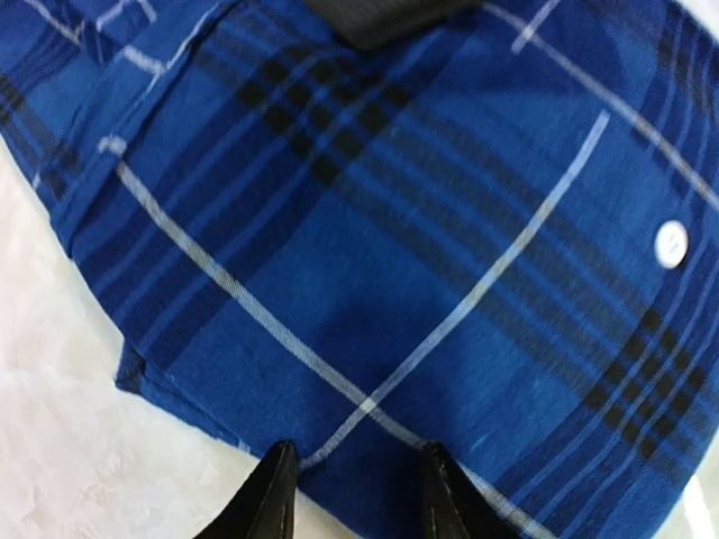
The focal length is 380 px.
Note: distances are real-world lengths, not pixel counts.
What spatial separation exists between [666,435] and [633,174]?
0.079 meters

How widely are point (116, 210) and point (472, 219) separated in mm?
91

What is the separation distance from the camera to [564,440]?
0.083m

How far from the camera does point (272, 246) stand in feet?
0.294

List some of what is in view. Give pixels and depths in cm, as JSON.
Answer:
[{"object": "shirt", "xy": [449, 226], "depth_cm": 8.7}]

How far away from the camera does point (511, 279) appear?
0.086 metres

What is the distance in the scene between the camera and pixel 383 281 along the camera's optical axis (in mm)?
88

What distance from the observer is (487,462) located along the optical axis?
0.274 ft

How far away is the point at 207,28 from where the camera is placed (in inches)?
3.86

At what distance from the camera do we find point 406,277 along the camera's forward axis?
0.088m

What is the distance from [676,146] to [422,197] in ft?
0.306

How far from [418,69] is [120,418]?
0.471 ft

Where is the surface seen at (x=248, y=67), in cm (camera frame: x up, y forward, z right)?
(5.4, 9.3, -3.0)

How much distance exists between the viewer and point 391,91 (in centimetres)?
9.3

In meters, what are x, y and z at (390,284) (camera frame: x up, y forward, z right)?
(-0.005, 0.088, 0.008)
